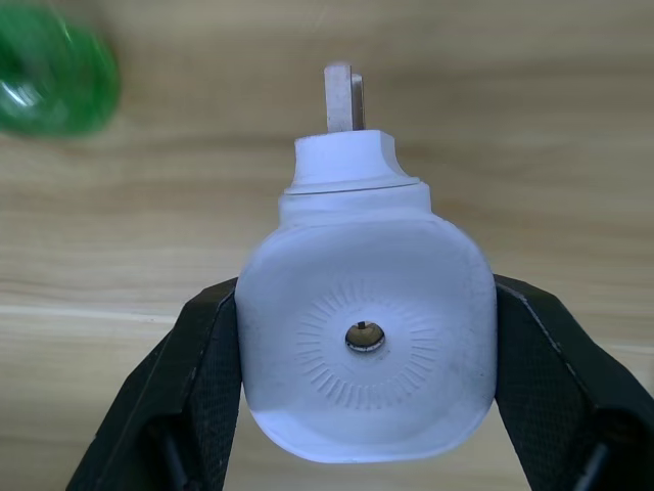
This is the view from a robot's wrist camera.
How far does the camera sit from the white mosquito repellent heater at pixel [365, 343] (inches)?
3.5 inches
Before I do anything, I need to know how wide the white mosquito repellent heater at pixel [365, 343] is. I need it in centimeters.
5.0 centimeters
